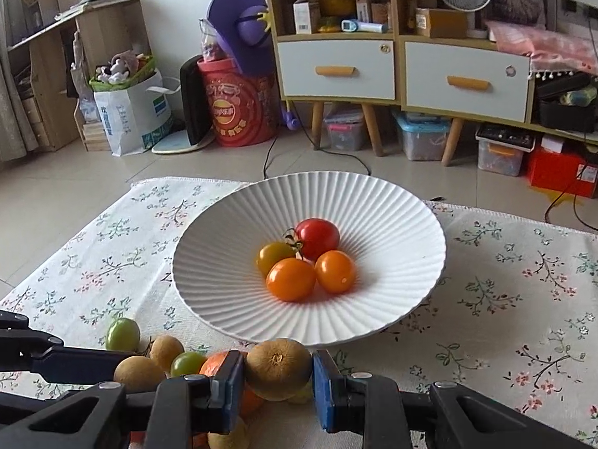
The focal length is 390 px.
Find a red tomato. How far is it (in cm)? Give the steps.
Pixel: (319, 236)
Opposite edges: (300, 244), (336, 227)
Span in the image = sqrt((336 - 300)^2 + (244 - 227)^2) = 40 px
Physical span: about 3.2 cm
Depth = focal length * physical span / span in the image = 390 * 3.2 / 40 = 31.2 cm
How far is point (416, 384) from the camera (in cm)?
21.9
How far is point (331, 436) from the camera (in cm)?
20.7
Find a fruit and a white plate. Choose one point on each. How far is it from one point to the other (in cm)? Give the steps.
Fruit: pixel (278, 365), depth: about 13.5 cm
White plate: pixel (394, 238), depth: about 29.8 cm
Offset across the image: about 11.0 cm
Depth offset = 29.8 - 13.5 = 16.3 cm
Straight-line distance = sqrt(offset across the image^2 + depth offset^2) = sqrt(11.0^2 + 16.3^2) = 19.7 cm
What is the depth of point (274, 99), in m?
1.34
